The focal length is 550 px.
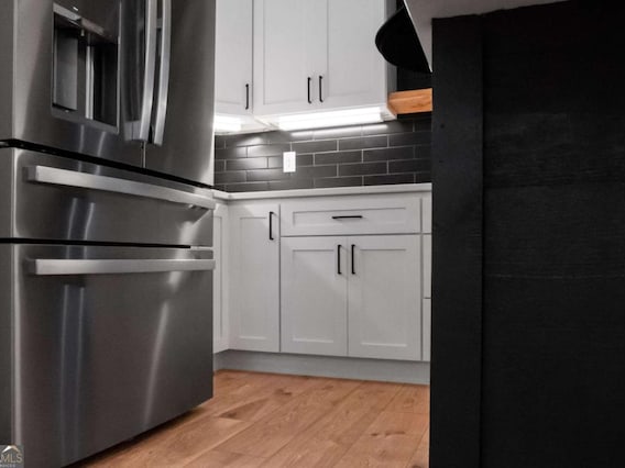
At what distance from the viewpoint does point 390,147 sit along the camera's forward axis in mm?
3130

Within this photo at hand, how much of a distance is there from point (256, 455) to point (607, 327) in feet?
3.84

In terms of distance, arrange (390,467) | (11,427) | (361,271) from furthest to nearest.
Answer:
(361,271) > (390,467) > (11,427)

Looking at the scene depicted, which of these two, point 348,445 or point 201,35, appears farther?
point 201,35

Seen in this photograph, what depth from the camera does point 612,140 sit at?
73 cm

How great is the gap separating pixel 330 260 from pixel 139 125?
1.28 meters

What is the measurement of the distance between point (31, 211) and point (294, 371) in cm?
174

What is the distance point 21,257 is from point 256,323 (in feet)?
5.20

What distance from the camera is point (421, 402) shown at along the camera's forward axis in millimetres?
2249

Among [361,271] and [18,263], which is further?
[361,271]

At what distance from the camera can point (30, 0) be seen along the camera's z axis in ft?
4.40

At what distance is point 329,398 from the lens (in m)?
2.31

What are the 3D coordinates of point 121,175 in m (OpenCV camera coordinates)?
(-0.57, -0.17, 1.63)

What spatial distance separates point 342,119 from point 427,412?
1.71 metres

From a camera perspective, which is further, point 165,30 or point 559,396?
point 165,30

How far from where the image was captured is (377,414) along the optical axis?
206 cm

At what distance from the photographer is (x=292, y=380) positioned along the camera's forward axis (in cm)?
265

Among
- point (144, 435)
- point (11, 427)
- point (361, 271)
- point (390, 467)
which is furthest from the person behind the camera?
point (361, 271)

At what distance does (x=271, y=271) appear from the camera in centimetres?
278

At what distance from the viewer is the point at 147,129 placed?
1675 millimetres

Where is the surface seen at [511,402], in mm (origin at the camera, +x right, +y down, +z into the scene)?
(273, 232, 762)

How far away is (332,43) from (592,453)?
2580mm

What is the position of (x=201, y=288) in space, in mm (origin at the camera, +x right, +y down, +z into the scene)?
(-409, 201, 2037)
